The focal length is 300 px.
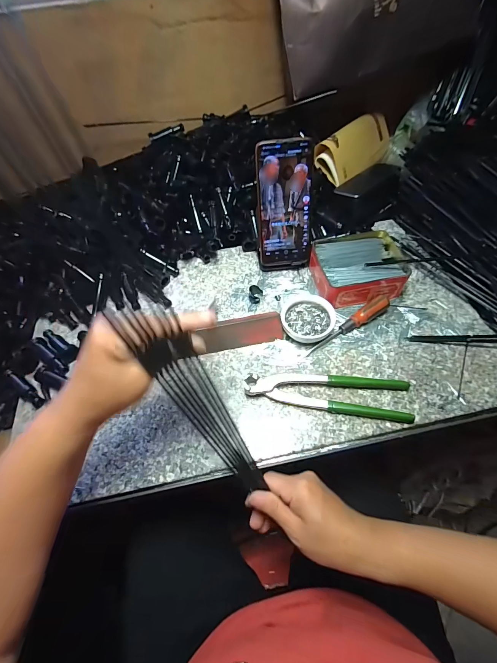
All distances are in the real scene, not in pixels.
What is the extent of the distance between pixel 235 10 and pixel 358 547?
2.412ft

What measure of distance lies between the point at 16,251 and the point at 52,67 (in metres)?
0.31

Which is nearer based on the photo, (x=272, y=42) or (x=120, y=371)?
(x=120, y=371)

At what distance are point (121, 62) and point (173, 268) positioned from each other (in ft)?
1.16

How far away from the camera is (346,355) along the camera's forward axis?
412mm

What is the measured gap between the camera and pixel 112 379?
22.2 cm

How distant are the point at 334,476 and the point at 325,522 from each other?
636 mm

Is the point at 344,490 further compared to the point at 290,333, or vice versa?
the point at 344,490

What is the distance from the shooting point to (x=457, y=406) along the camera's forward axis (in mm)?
369

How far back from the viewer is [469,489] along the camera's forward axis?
2.446ft

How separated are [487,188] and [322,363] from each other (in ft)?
1.19

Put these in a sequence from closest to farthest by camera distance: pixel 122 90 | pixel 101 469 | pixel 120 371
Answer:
pixel 120 371, pixel 101 469, pixel 122 90

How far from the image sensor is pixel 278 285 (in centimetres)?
48.7

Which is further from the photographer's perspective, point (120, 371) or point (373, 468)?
point (373, 468)

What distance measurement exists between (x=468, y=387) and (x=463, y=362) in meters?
0.04

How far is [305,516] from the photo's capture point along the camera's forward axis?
0.29 m

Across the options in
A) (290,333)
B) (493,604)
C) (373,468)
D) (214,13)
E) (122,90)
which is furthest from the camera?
(373,468)

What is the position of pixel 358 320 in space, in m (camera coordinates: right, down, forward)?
(0.153, -0.015, 0.422)

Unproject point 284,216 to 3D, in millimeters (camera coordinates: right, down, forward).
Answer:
(53, -169, 447)

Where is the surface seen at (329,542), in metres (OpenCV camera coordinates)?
(0.072, 0.188, 0.272)

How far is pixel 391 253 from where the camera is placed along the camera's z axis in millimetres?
474

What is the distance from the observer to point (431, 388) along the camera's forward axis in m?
0.38

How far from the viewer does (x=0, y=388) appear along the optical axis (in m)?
0.42
